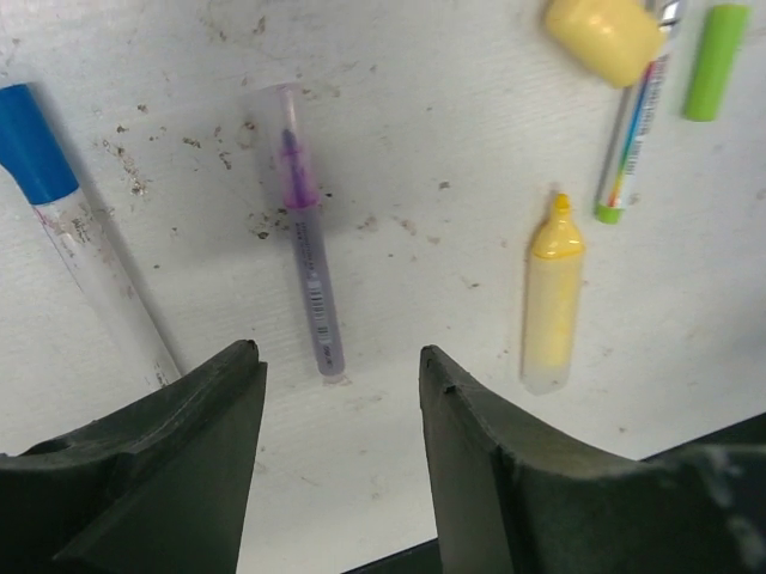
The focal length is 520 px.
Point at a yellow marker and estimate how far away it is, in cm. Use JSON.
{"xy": [558, 244], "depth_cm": 21.4}
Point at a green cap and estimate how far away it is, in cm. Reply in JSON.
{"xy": [719, 68], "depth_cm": 19.8}
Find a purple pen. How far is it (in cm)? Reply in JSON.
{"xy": [301, 196], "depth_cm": 17.5}
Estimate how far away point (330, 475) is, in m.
0.26
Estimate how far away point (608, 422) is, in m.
0.31
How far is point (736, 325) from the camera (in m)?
0.30
